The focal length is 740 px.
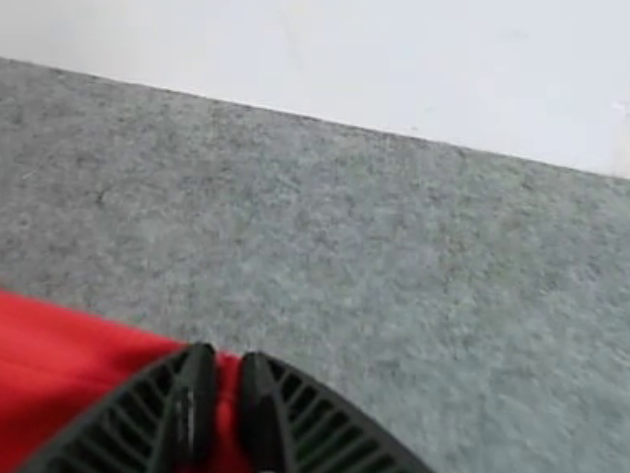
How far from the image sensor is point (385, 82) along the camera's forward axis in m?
0.459

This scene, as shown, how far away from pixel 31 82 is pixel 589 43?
322 millimetres

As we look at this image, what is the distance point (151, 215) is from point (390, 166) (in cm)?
14.3

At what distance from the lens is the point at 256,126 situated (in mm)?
434

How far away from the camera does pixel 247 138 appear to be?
428mm

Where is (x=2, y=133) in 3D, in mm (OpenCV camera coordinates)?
(-170, -56, 400)

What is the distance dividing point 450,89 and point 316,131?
0.297 ft

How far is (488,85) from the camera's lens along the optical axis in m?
0.457

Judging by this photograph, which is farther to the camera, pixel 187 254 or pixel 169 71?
pixel 169 71

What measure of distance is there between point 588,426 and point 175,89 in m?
0.303

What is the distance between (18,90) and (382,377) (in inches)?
10.20

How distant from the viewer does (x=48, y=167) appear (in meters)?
0.391

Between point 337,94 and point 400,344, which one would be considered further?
point 337,94

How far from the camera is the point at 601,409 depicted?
1.191 ft

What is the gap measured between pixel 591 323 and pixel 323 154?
17.2 centimetres

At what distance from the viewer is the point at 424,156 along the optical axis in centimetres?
44.6

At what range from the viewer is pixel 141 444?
0.104 meters

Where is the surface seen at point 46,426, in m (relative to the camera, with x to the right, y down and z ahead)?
(-0.047, 0.033, 0.131)

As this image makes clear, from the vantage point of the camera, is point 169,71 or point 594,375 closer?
point 594,375

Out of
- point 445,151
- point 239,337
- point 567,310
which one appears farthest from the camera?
point 445,151

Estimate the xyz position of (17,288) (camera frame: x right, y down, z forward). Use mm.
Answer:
(-139, 24, 345)

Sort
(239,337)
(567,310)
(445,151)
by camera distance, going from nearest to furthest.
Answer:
1. (239,337)
2. (567,310)
3. (445,151)

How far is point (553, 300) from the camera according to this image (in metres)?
0.399
